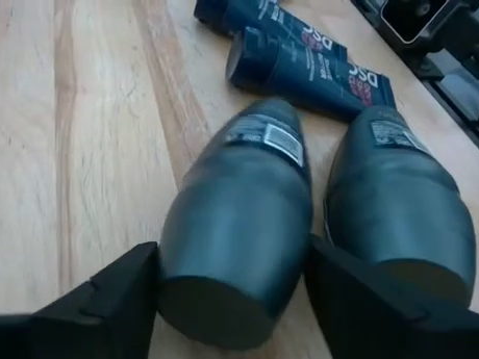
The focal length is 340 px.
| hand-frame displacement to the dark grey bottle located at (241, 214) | Right: 1 millimetre / up: 18 millimetres / back: 13 millimetres |
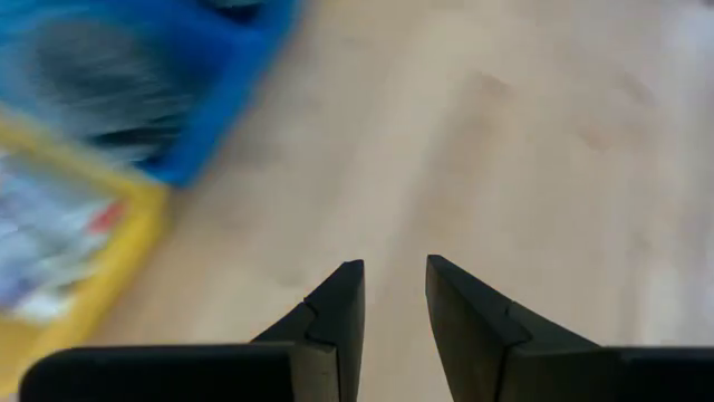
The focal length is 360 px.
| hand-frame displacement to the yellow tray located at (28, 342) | Left: 187 millimetres / down: 79 millimetres / forward: 57 millimetres |
